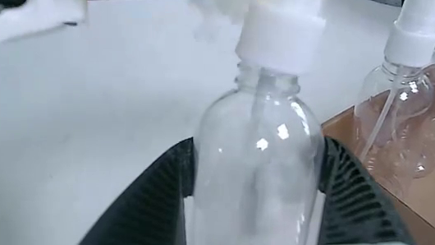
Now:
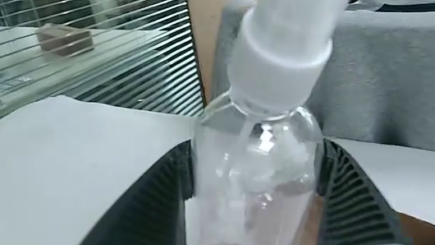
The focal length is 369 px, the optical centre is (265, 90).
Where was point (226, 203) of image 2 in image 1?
moved
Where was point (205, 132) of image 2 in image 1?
moved
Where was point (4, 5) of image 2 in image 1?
out of view
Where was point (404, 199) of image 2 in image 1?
out of view
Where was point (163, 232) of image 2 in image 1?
on the gripper
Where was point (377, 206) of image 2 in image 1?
on the gripper
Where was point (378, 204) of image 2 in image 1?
on the gripper
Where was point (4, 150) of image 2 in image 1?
out of view
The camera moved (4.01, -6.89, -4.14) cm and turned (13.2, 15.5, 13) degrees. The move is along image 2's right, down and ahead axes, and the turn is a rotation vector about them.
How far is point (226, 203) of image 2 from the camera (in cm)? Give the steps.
Match in image 1: it moved, so can't triangulate
Depth by eye ≈ 12.2 cm
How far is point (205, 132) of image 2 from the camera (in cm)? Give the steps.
Match in image 1: it moved, so can't triangulate
Depth by eye ≈ 12.3 cm
